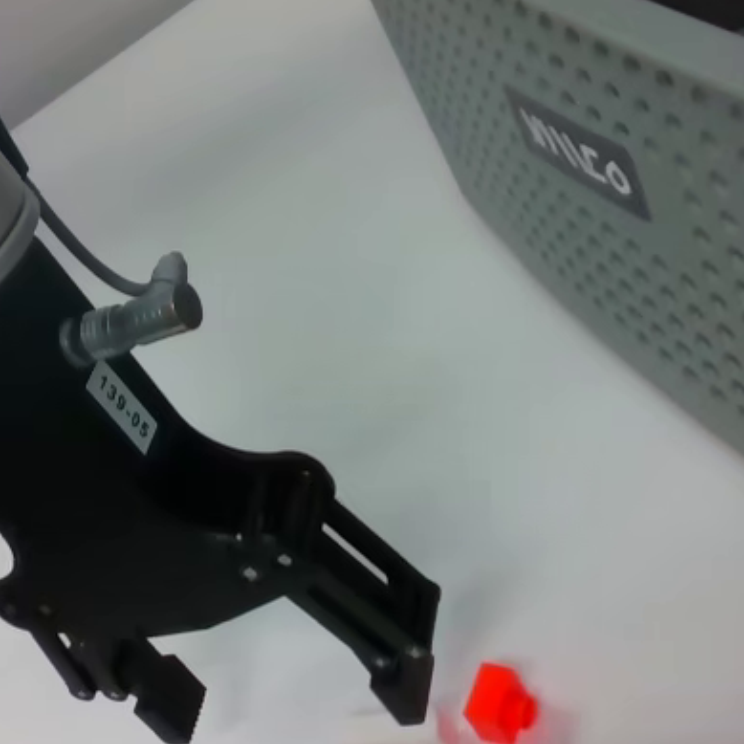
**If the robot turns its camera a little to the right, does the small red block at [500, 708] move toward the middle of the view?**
yes

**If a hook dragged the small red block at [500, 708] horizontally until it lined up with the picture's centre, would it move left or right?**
left

